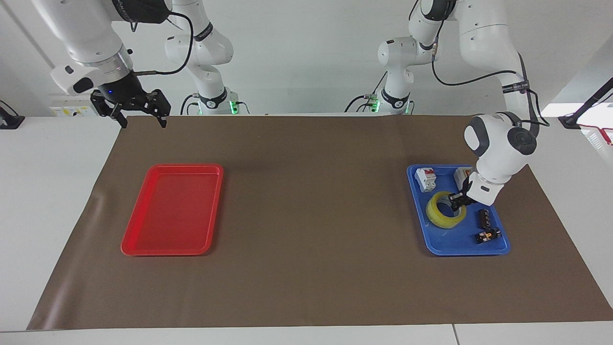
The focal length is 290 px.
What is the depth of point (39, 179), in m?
1.03
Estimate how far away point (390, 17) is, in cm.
154.8
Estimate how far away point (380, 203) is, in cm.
100.9
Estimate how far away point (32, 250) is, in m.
0.89
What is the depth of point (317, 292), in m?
0.83
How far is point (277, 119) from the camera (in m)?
1.24
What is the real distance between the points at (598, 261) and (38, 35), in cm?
259.2
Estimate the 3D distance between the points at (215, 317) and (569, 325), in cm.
96.4
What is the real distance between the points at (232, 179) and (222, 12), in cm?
95.7
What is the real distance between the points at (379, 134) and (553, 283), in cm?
72.7
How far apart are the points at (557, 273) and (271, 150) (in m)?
1.00
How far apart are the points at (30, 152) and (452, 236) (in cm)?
153.9
